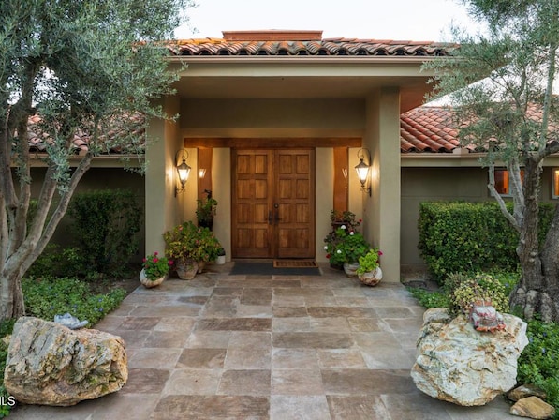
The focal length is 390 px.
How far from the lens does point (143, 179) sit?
8641mm

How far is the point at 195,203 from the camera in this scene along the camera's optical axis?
9.02 metres

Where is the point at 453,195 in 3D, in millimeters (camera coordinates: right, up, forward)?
(3876, 323, 8804)

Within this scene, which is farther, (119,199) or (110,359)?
(119,199)

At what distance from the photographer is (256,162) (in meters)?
9.02

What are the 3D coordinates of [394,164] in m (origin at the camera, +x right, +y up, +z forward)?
(2.05, 0.81, 7.02)

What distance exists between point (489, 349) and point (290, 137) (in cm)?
632

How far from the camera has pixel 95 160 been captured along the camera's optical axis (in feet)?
25.1

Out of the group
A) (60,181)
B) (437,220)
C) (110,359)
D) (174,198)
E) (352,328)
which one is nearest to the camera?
(110,359)

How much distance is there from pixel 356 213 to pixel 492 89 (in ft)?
16.0

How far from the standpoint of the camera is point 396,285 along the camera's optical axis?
6.86 meters

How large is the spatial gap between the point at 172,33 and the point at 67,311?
3.58 meters

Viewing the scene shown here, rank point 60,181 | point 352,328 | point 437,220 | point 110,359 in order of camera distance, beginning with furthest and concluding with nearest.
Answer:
point 437,220 → point 352,328 → point 60,181 → point 110,359

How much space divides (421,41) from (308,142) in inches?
118

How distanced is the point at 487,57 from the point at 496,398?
3.29 meters

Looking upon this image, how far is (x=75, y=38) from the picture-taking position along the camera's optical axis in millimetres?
3460

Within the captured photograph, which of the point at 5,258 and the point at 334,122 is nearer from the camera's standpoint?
the point at 5,258

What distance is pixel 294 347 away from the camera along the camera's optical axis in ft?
13.7

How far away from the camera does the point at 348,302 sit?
5.83 m

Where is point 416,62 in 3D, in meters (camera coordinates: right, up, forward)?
(2.09, 2.25, 6.03)

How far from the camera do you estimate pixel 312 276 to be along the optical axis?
298 inches

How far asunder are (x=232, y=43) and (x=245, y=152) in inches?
99.0
